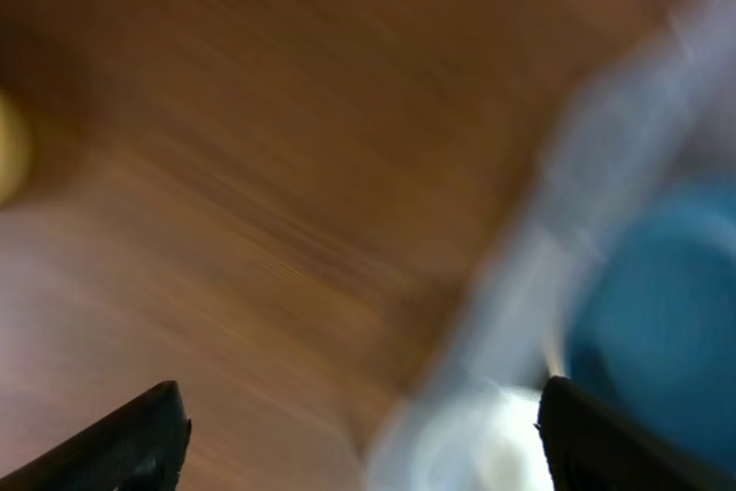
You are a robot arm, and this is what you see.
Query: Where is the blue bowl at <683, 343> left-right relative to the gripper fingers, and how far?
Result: Right: 9.5 inches.
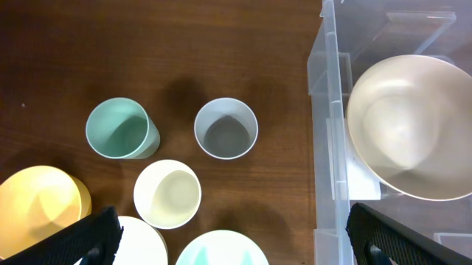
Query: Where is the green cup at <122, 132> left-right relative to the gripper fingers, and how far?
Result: Left: 6.8 inches.
